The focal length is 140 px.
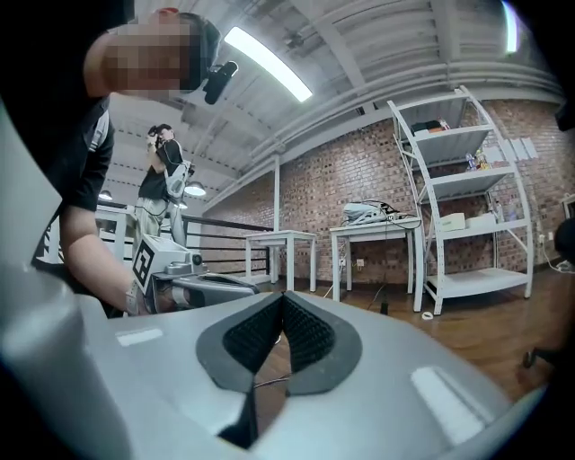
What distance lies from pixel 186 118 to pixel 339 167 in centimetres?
270.9

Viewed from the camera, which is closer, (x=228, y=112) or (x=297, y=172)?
(x=228, y=112)

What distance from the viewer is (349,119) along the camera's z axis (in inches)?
69.06

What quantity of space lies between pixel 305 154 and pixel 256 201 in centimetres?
146.8

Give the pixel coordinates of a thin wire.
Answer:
[269,382]

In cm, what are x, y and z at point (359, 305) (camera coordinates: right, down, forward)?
(66.9, 71.0, 106.4)

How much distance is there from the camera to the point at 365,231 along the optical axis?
1067 mm

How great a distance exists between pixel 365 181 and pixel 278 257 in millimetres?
1834

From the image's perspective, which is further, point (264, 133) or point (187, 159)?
point (187, 159)

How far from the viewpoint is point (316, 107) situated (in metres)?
1.532

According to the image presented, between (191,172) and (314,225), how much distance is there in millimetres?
1689

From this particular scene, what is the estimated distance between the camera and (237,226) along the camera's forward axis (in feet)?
6.508

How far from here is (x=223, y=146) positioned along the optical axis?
2.626m

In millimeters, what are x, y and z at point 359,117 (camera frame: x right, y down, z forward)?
(1153, -1751, 1647)

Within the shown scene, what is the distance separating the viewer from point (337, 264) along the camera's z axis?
3.908ft

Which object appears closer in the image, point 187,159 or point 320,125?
point 320,125

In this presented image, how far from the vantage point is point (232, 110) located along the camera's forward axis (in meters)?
1.644

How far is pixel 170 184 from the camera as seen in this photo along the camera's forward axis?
0.868 m
